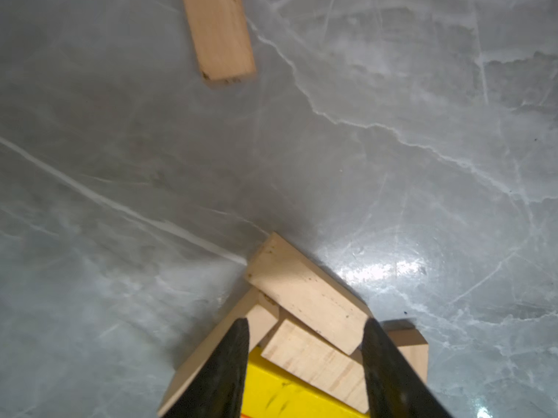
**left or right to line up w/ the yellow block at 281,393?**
Left.

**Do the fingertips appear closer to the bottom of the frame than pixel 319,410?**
No.

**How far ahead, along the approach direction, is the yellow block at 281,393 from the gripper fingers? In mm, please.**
Roughly 16 mm.

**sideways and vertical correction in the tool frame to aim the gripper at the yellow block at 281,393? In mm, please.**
Left by 13 mm; down by 72 mm.

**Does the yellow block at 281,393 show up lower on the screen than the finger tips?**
Yes.

